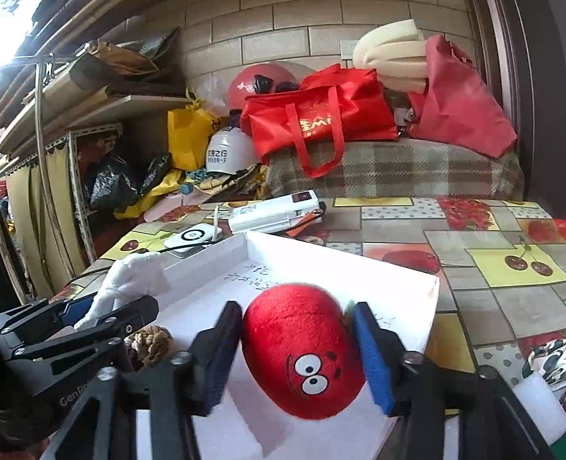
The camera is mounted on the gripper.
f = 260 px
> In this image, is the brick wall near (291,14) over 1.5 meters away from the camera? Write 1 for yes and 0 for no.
0
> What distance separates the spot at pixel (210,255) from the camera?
0.311 meters
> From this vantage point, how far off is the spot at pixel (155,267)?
0.170 meters
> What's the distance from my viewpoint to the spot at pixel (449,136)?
0.542 meters
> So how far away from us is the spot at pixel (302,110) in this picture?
0.634 meters
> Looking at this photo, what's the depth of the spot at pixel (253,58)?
0.894 meters
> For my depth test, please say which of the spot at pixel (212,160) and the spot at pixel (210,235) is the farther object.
The spot at pixel (212,160)
